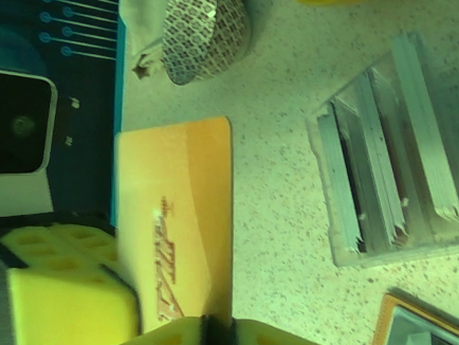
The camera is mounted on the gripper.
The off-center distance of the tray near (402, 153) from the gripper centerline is 10 centimeters to the right.
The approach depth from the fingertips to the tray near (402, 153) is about 13 centimeters.
